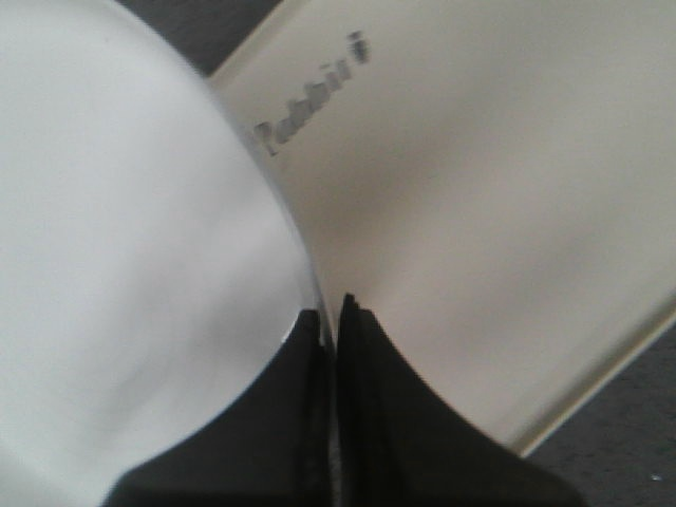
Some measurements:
is point x=301, y=31 further away than 50 centimetres from cam
Yes or no?
Answer: No
What's the depth of point x=92, y=180 in this frame? I need it in centimetres. Round it.
Answer: I'd estimate 15 centimetres.
Is point x=163, y=227 in excess of 8 centimetres from the lens? Yes or no?
Answer: Yes
I want to know how far point x=19, y=116 is from the camera. I need it in centimetres. Round it.
Answer: Maybe 15 centimetres.
How far apart, point to point, are point x=256, y=38 and point x=564, y=255? I need it in centimetres. Round it.
Answer: Roughly 20 centimetres in a straight line.
Estimate the distance that separates point x=19, y=116 and point x=92, y=180. I need it in centimetres. Round it.
Answer: I'd say 3 centimetres.
Identify whichever of point x=256, y=38 and point x=564, y=255 lies farther from the camera.
Answer: Farther: point x=256, y=38
I want to know how far point x=401, y=246 is from the camera. I need it in centimetres. Round it.
Answer: That's 28 centimetres.
